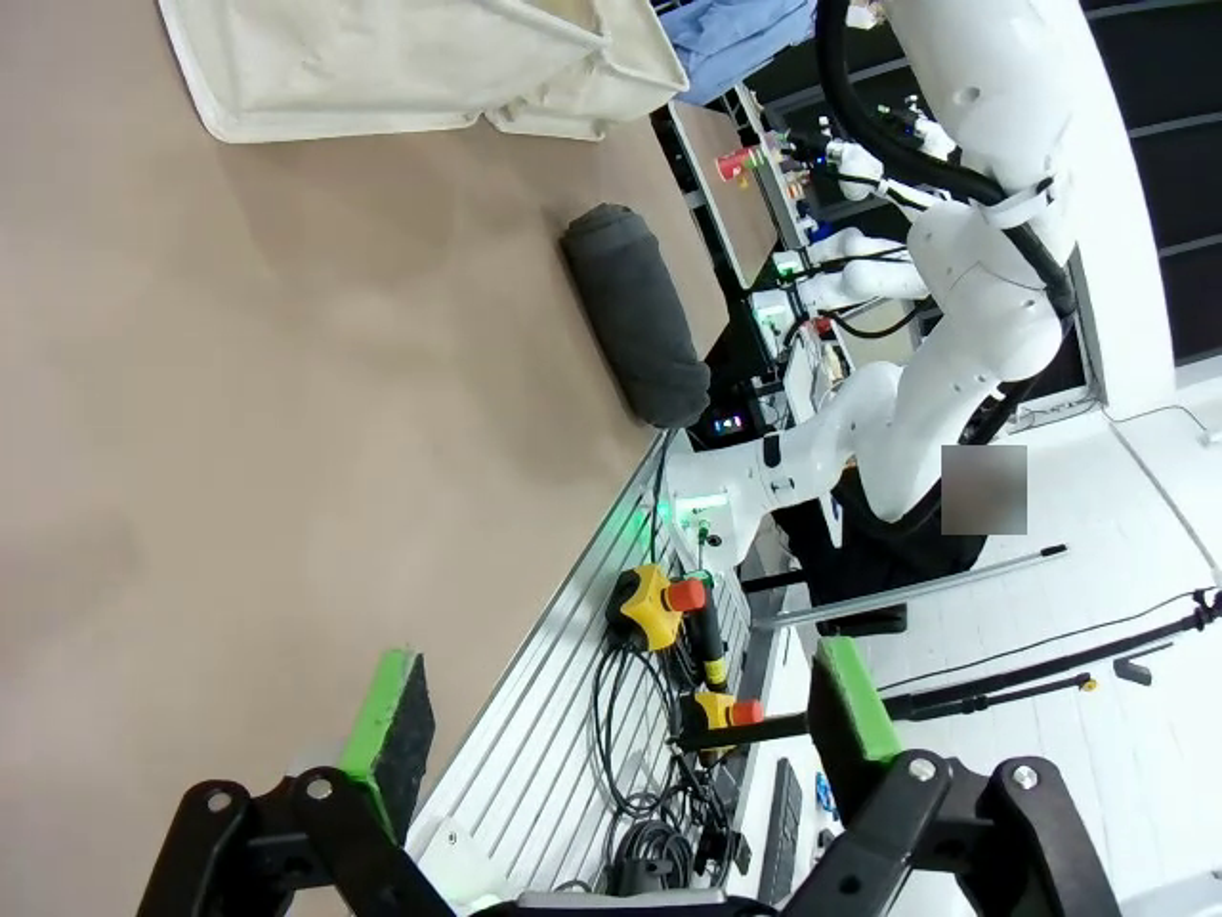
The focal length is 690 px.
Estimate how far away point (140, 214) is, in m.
0.232
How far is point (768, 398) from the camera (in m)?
2.117
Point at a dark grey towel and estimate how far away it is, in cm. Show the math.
Position in the image: (613, 256)
Edges: (595, 209), (681, 426)
Apparent size = sqrt((681 - 595)^2 + (426 - 209)^2) = 233 px
Real size ≈ 20.9 cm
Depth = focal length * real size / apparent size = 690 * 20.9 / 233 = 61.9 cm
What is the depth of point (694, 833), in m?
0.791
